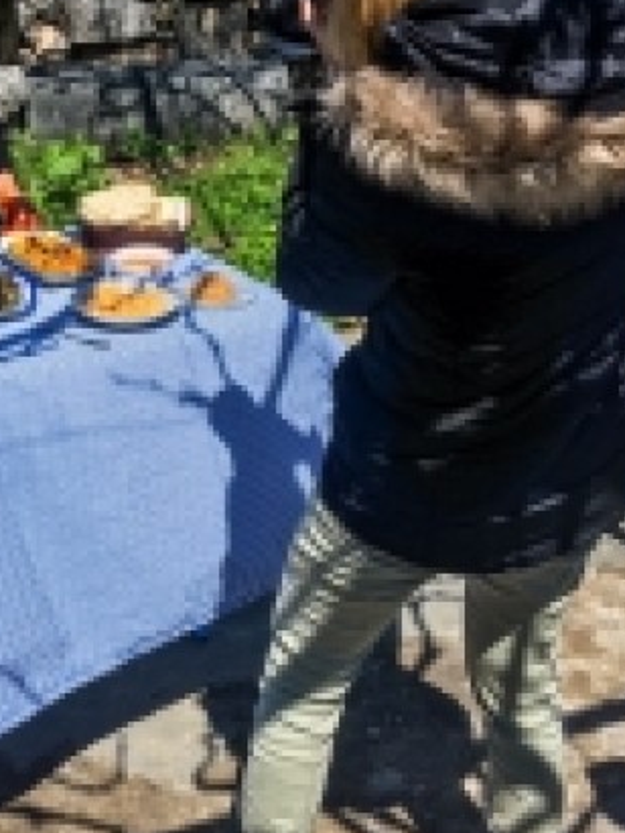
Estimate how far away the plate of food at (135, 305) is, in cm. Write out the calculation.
Endpoints: (79, 300), (181, 305)
Real size: about 19.9 cm
Size in pixels = sqrt((181 - 79)^2 + (305 - 300)^2) = 102 px
Focal length: about 1380 px
Distance from the camera = focal length * real size / size in pixels = 1380 * 19.9 / 102 = 269.2 cm
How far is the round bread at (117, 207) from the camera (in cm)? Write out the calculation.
Endpoints: (78, 209), (157, 199)
Real size: about 17.2 cm
Size in pixels = sqrt((157 - 78)^2 + (209 - 199)^2) = 80 px
Distance from the camera = focal length * real size / size in pixels = 1380 * 17.2 / 80 = 296.7 cm
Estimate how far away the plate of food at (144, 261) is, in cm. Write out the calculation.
Endpoints: (104, 260), (174, 260)
Real size: about 14.7 cm
Size in pixels = 174 - 104 = 70 px
Distance from the camera = focal length * real size / size in pixels = 1380 * 14.7 / 70 = 289.8 cm
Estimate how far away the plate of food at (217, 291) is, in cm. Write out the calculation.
Endpoints: (188, 289), (238, 289)
Real size: about 10.1 cm
Size in pixels = 238 - 188 = 50 px
Distance from the camera = focal length * real size / size in pixels = 1380 * 10.1 / 50 = 278.8 cm
